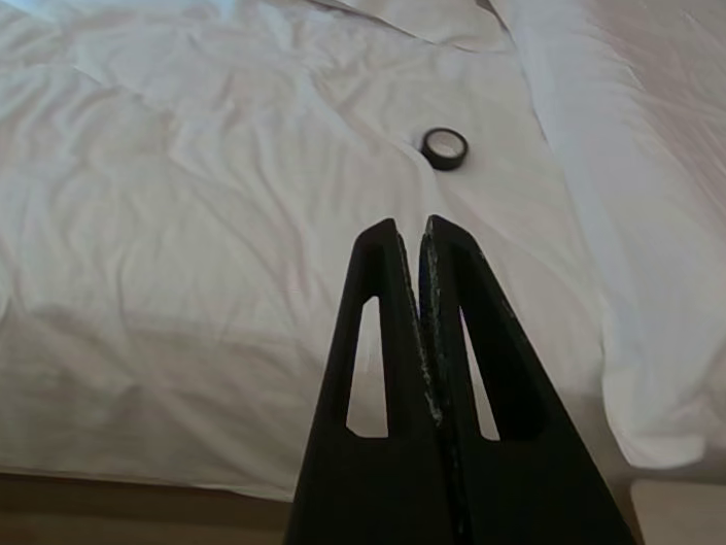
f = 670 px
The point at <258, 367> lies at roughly 59.5 cm from the camera.
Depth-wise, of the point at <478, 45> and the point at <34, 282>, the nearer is the point at <34, 282>.
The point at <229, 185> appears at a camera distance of 66.7 cm.
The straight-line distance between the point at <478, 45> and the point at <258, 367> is 65.6 cm.
